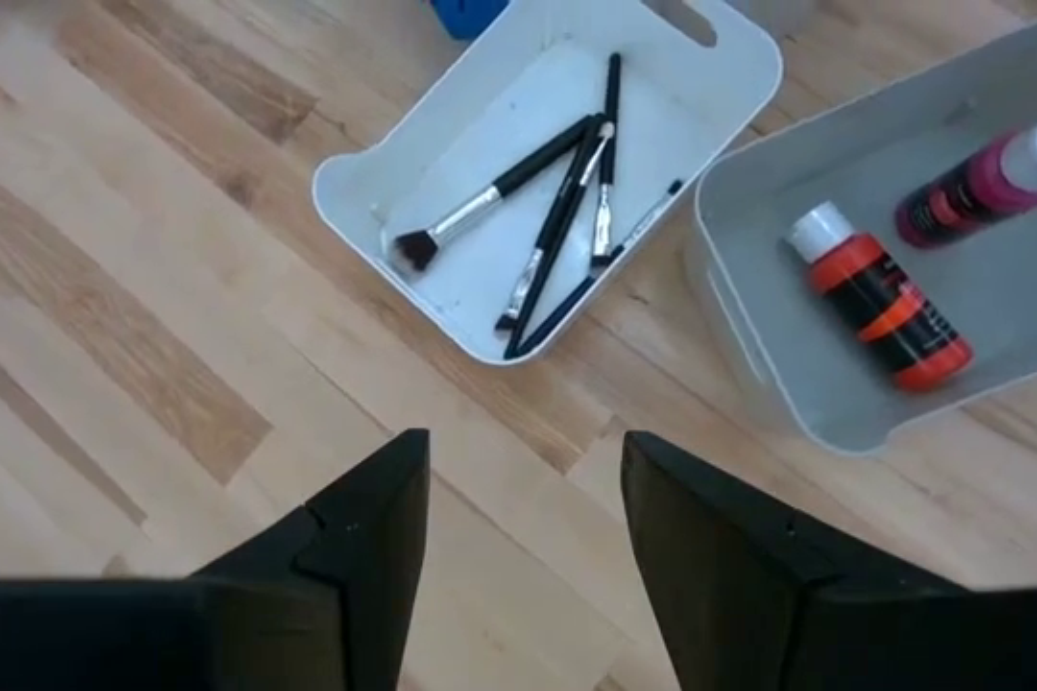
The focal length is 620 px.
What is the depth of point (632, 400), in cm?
34.0
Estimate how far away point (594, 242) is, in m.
0.344
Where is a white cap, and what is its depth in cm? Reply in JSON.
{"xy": [824, 229], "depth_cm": 30.9}
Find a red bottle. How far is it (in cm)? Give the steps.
Position in the image: (901, 327)
Edges: (802, 217), (946, 379)
Size in pixels = √((946 − 802)² + (379 − 217)²) = 217 px
True size ≈ 10.1 cm
Depth = focal length × true size / size in pixels = 620 × 10.1 / 217 = 28.9 cm
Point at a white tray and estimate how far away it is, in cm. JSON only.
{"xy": [521, 85], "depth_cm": 37.0}
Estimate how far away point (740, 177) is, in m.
0.298
